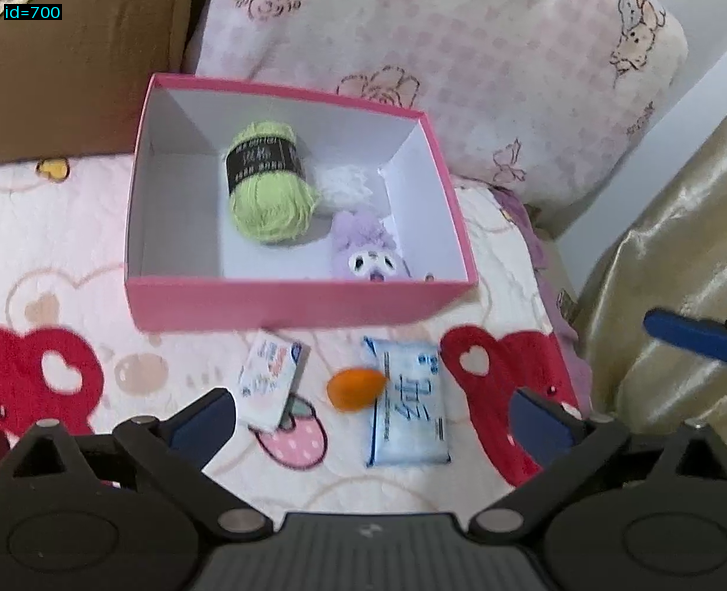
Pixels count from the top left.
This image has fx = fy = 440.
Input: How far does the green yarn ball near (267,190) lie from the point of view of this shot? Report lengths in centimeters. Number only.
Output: 37.8
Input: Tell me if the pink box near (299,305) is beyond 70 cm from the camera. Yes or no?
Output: No
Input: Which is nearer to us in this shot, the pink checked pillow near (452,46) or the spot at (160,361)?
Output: spot at (160,361)
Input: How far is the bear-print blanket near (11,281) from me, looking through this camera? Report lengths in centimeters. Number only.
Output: 30.9
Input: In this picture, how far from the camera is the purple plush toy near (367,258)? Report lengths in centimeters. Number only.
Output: 42.9
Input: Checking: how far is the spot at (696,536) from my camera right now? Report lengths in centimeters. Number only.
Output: 4.6
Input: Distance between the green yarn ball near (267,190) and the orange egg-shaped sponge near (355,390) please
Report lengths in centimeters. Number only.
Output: 19.4
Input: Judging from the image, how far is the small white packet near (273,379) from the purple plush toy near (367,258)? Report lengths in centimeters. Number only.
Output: 14.9
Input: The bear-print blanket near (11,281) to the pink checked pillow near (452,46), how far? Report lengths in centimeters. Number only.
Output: 49.8
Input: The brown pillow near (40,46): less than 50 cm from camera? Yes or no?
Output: Yes
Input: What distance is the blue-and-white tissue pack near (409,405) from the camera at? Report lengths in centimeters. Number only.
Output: 41.0
